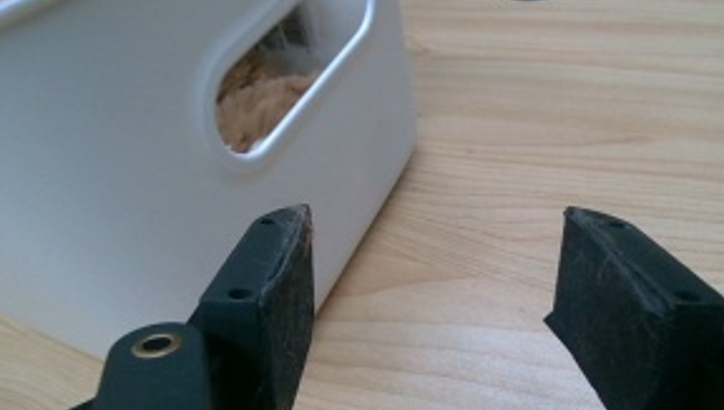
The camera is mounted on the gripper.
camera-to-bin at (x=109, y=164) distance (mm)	122
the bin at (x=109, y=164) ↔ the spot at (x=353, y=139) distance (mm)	96
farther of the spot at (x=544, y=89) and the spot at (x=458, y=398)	spot at (x=544, y=89)
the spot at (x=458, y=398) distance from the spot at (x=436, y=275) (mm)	53
